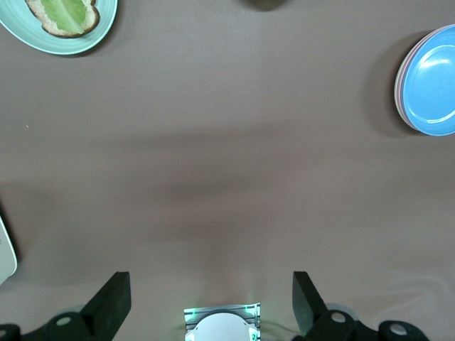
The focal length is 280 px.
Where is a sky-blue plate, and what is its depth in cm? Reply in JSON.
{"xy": [18, 19], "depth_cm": 43.4}
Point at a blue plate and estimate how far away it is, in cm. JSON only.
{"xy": [429, 83], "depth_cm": 53.6}
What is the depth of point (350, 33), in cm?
50.2
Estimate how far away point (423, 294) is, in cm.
74.1
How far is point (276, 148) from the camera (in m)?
0.56
